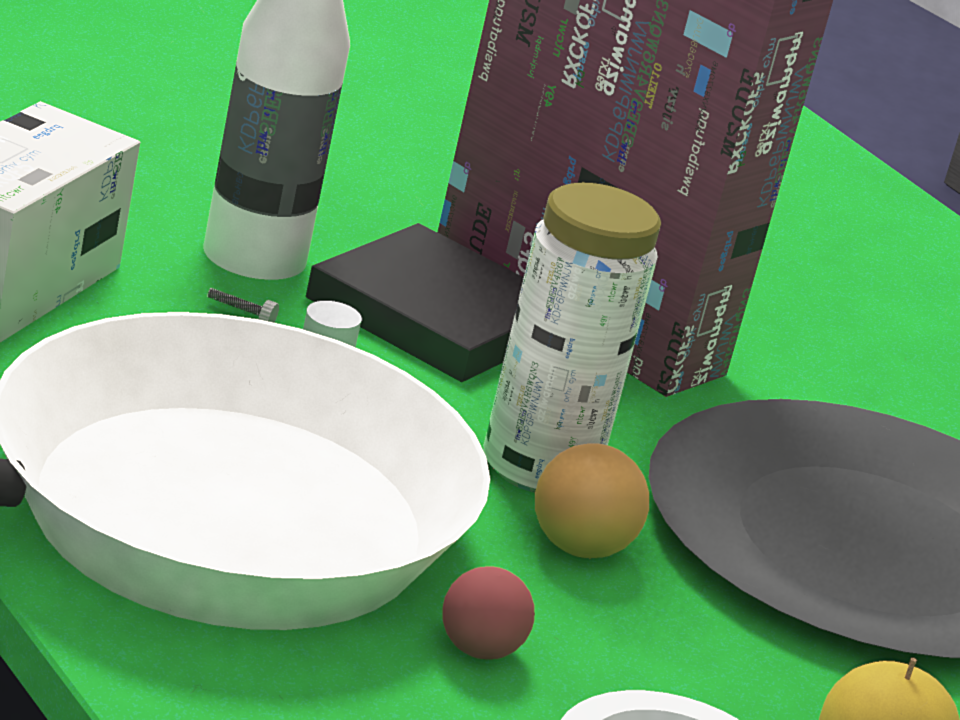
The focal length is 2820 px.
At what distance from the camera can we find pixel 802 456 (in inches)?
60.29

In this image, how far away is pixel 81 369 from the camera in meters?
1.409

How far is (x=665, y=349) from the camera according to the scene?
61.56 inches

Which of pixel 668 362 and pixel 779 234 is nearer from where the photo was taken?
pixel 668 362

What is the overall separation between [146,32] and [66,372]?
0.521 metres

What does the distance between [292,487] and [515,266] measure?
11.08 inches

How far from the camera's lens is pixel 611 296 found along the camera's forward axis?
1.392m

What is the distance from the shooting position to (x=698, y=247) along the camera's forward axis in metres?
1.531

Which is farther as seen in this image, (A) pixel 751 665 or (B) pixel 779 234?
(B) pixel 779 234

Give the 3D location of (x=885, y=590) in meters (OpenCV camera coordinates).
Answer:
(0.205, 0.117, 1.430)

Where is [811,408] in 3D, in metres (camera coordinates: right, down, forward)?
(0.184, 0.027, 1.564)

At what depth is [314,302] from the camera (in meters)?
1.541

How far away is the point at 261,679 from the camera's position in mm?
1258

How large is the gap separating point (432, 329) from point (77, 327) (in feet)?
0.713

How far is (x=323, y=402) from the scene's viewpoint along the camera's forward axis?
1450 mm

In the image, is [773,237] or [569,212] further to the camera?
[773,237]

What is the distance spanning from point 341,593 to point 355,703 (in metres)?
0.052

